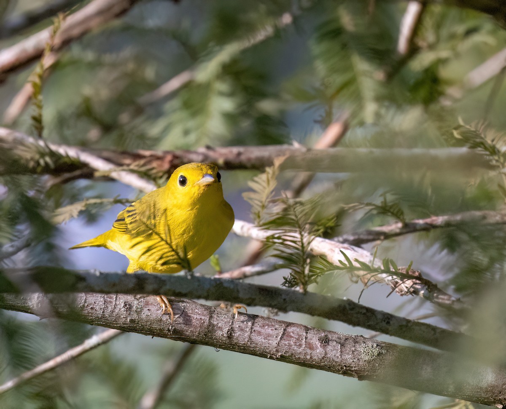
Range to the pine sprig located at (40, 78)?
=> Maybe 46.8 centimetres.
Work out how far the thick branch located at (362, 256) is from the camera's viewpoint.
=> Roughly 38.7 centimetres from the viewpoint.
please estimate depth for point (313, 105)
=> It's about 57.5 centimetres away.
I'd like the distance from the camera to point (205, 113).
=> Approximately 54.1 centimetres.
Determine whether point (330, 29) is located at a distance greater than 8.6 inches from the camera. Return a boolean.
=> true
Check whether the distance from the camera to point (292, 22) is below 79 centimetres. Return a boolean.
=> true
